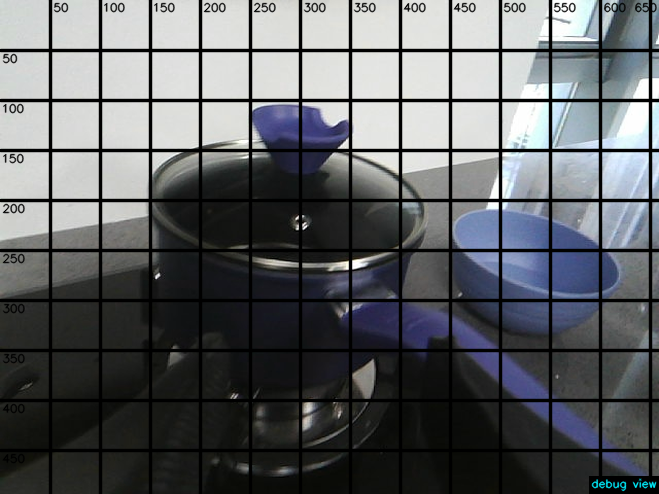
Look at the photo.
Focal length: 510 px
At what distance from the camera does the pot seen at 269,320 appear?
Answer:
10.1 in.
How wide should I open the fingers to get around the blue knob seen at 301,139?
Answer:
1.9 in.
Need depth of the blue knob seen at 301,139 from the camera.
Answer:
10.8 in.
